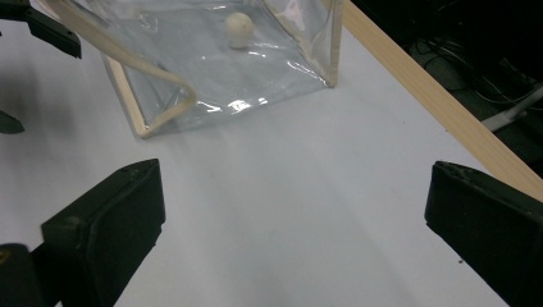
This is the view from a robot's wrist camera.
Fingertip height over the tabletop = 14.9 cm
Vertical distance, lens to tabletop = 24.5 cm
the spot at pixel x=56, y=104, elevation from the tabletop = 0.0 cm
